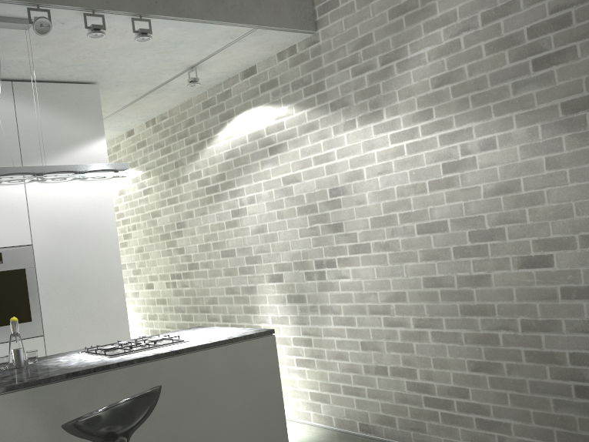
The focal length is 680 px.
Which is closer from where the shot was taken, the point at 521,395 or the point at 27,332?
the point at 521,395

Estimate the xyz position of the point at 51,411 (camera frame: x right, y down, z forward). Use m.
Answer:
(-1.18, 0.93, 3.23)

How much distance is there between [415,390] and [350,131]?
72.4 inches

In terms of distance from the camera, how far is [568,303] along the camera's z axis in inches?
145

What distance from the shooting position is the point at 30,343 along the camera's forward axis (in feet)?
16.5

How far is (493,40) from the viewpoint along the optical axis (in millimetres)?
3929

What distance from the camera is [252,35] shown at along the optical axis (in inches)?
195

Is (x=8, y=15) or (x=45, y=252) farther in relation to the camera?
(x=45, y=252)

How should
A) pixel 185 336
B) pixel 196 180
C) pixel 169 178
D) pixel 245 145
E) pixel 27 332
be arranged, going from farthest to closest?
pixel 169 178, pixel 196 180, pixel 245 145, pixel 27 332, pixel 185 336

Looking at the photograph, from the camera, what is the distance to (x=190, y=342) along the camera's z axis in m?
3.93

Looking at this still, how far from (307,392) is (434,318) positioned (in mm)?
1556

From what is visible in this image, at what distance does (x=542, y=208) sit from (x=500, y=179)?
31 cm

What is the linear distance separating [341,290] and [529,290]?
156 centimetres

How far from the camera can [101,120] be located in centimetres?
557

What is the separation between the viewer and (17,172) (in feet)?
12.7

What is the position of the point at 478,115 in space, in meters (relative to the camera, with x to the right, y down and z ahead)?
(1.06, -0.61, 4.05)

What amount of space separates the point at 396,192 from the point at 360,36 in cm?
110

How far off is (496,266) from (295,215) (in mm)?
1874

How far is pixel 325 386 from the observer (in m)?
5.33

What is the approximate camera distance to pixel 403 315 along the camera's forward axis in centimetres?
462

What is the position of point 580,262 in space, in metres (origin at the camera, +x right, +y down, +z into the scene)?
(1.48, 0.22, 3.62)

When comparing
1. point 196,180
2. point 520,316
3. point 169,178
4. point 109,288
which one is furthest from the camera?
point 169,178

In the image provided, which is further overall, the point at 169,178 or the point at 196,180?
the point at 169,178
